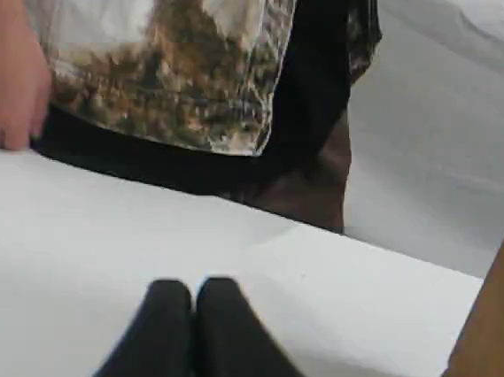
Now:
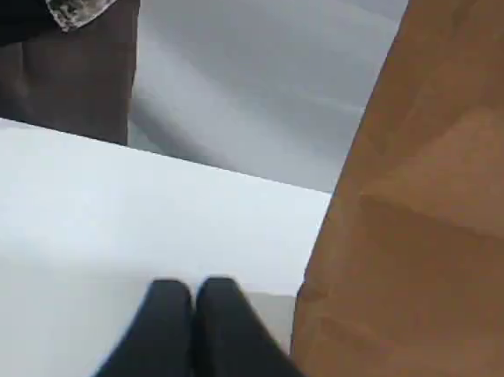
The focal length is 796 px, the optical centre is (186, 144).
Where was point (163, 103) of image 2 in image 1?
hidden
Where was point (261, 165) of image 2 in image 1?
[392, 238]
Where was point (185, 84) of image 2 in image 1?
hidden
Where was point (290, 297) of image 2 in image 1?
out of view
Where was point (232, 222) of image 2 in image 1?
[371, 298]
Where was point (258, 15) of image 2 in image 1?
[398, 85]
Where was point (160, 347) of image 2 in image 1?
on the gripper
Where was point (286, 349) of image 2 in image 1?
out of view
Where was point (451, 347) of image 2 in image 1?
out of view
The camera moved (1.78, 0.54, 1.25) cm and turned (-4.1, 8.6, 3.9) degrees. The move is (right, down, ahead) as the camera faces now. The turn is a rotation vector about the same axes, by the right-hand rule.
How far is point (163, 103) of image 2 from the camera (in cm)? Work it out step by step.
In image 1: hidden, so can't triangulate
Depth ≈ 122.9 cm
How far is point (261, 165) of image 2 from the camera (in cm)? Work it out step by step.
In image 1: (392, 238)
Lens distortion: small
With the camera's turn undone = (392, 238) rotated by (4.1, -8.6, -3.9) degrees = (271, 169)
Shift in x = 271 − 261 = 10 px
Pixels from centre = 271 − 186 = 85 px
Depth = (focal length × move right − pixels from centre × move ahead) ÷ shift = (796 × 1.78 − 85 × 1.25) ÷ 10 = (1416.88 − 106.25) ÷ 10 = 1310.63 ÷ 10 = 131.1 cm
